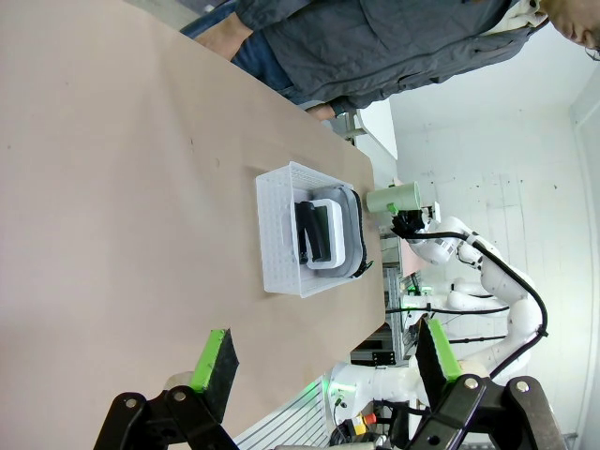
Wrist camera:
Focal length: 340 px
- Which is nearer to the camera, would you say: the point at column 161, row 284 or the point at column 544, row 159? Tell me briefly.
- Closer: the point at column 161, row 284
- Need the closer of the point at column 575, row 174 and the point at column 259, row 27 to the camera. Tell me briefly.
- Pretty sure it's the point at column 259, row 27.
- What's the depth of the point at column 236, row 234 in this frame? Tell me briefly.
- 50.4 centimetres, roughly.
- How far does the point at column 244, row 228 lie from the point of view of this shot? Tell me briefly.
- Looks like 52.4 centimetres.
- In three-dimensional space, how far apart are the point at column 130, row 287 and the point at column 161, row 284? Tell me briefly.
- Just about 4.4 centimetres.
- Looking at this photo, what's the depth of the point at column 130, row 287? Tell me briefly.
- About 33.4 centimetres from the camera.
- How far from the point at column 575, row 174 is the point at column 544, row 159? Tell me briefly.
- My estimate is 36.4 centimetres.
